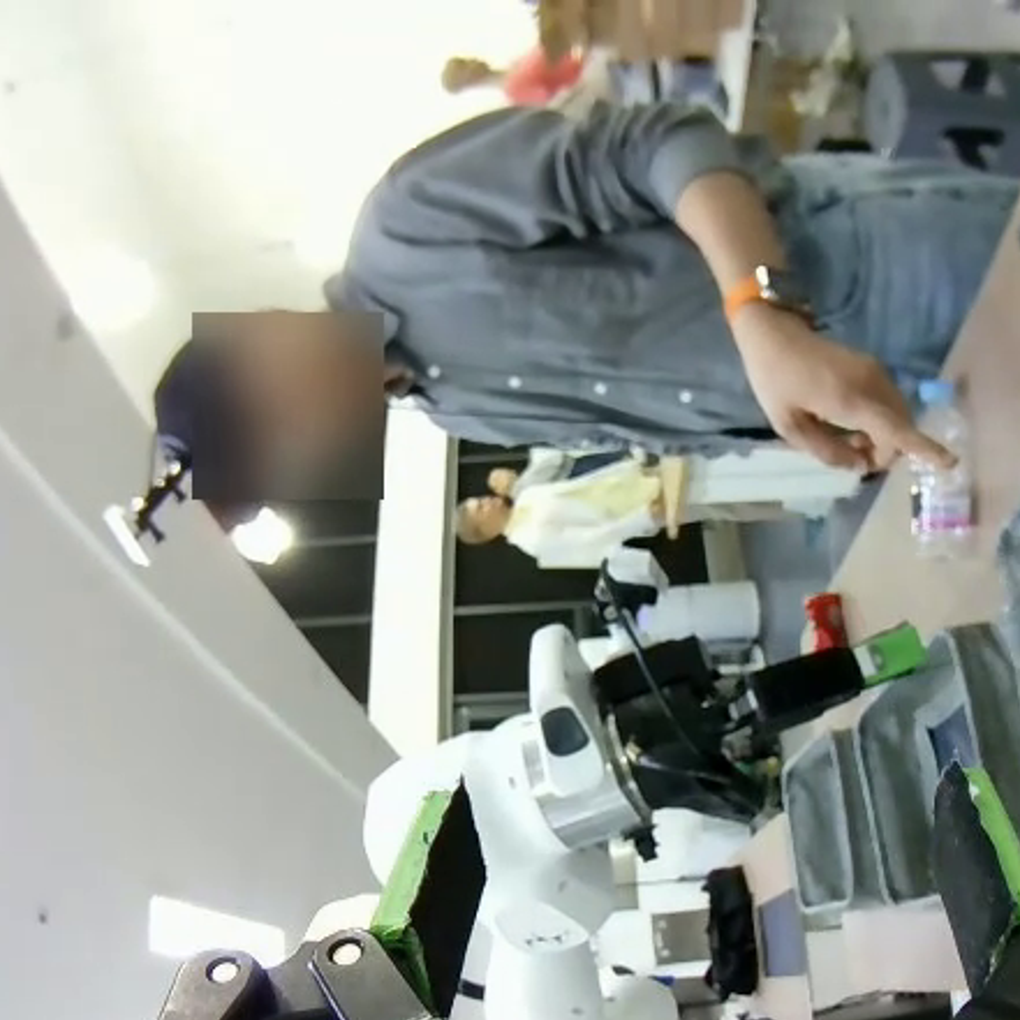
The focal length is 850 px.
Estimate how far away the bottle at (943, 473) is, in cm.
81.1
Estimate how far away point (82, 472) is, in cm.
215.7
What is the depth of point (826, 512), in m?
3.905
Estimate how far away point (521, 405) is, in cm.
94.2
